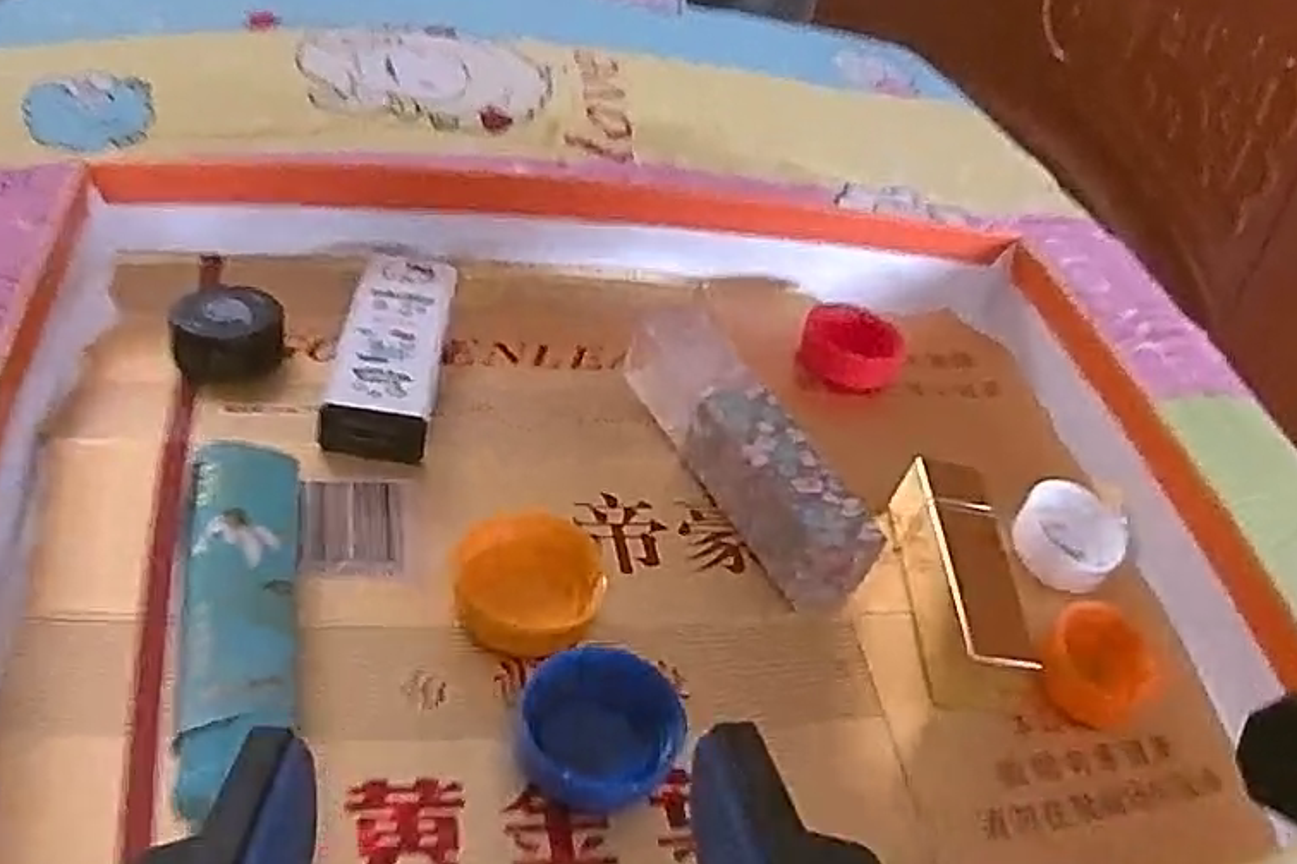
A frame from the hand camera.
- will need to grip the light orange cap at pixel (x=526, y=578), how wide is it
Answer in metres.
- 0.032 metres.
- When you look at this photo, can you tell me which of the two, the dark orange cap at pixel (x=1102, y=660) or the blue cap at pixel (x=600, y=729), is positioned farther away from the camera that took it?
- The dark orange cap.
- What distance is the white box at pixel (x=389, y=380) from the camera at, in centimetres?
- 24.1 centimetres.
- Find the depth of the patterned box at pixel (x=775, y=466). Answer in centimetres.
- 22.9 centimetres.
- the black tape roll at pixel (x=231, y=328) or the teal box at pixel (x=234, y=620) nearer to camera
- The teal box.
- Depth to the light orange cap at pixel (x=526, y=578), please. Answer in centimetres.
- 21.0 centimetres.
